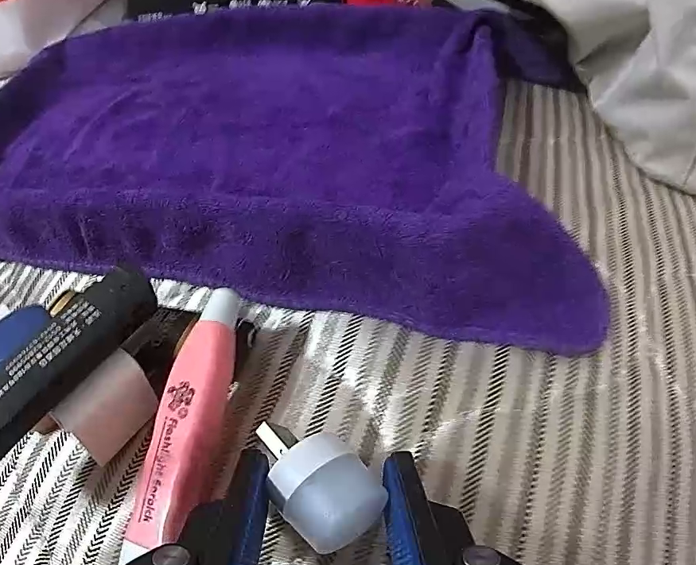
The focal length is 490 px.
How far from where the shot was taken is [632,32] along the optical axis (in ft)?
0.602

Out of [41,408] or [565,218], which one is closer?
[41,408]

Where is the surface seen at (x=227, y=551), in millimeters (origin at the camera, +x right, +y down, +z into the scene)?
(-20, 44, 70)

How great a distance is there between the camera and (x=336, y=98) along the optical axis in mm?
253

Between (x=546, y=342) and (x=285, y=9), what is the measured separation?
0.865ft

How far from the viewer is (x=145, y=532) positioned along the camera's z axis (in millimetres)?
101

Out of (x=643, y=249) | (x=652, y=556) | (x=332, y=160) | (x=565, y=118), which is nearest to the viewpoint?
(x=652, y=556)

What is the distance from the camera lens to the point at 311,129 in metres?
0.233

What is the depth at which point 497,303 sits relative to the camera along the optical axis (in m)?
0.143

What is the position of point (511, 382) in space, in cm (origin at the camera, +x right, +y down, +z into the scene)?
(5.0, 3.0, 14.2)

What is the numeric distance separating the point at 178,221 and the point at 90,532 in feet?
0.333

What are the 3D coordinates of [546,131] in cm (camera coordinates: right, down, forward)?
(10.5, -8.2, 23.7)

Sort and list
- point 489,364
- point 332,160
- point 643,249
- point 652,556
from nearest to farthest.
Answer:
point 652,556, point 489,364, point 643,249, point 332,160

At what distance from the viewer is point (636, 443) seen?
0.409ft

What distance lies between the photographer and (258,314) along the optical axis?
16.5cm

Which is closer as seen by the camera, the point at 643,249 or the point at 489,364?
the point at 489,364

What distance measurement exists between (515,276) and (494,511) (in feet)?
0.223

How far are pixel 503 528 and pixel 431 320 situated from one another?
6.6cm

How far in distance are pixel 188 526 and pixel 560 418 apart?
108 millimetres

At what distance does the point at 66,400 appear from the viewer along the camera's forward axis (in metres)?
0.115

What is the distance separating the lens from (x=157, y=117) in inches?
10.26

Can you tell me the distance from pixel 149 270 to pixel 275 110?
4.77 inches

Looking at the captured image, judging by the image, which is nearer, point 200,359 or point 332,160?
point 200,359
